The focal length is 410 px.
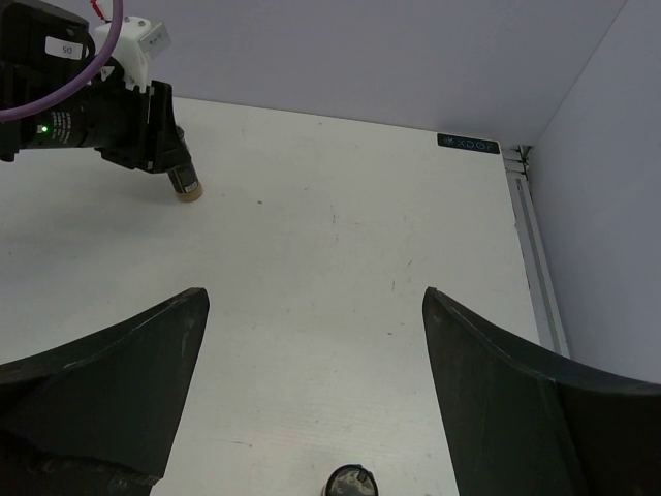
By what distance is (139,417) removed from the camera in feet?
0.324

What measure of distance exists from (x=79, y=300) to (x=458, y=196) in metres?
0.547

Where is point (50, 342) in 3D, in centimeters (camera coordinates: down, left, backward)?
(10.0, 32.0, -45.5)

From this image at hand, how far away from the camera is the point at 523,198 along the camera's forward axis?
2.233 ft

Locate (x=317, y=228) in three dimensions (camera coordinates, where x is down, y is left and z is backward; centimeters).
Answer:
(-3.6, 1.9, -57.7)

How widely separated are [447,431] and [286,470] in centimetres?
33.5

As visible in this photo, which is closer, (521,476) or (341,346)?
(521,476)

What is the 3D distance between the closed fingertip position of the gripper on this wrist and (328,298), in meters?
0.369

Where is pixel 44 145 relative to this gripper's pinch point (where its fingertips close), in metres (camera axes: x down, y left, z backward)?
(-0.113, 0.245, -0.202)

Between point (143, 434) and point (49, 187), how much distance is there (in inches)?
24.24

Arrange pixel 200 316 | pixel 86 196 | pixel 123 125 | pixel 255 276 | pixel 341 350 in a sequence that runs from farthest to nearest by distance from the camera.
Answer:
pixel 86 196 → pixel 255 276 → pixel 341 350 → pixel 123 125 → pixel 200 316

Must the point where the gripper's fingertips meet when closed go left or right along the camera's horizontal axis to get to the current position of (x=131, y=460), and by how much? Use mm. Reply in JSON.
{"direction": "left", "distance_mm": 41}

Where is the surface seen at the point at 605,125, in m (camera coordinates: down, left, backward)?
(-0.173, -0.369, -0.536)

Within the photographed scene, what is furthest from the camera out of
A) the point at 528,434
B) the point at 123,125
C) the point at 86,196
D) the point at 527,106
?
the point at 527,106

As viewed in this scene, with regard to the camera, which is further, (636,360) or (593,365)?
(593,365)

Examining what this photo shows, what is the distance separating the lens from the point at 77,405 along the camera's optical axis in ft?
0.245

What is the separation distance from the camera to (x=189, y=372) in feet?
0.441

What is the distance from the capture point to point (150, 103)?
42.7cm

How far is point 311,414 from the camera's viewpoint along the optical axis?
1.427ft

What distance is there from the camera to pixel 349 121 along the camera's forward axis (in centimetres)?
71.4

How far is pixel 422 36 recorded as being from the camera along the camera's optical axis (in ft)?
1.927

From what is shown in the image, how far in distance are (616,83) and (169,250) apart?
629 millimetres

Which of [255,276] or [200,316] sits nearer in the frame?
[200,316]

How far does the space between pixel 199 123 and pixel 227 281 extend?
12.46 inches

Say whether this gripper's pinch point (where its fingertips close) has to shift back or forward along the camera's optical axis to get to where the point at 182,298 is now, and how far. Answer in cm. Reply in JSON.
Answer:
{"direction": "back", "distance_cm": 1.8}

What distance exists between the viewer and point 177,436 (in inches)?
16.23

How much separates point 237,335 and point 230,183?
0.246m
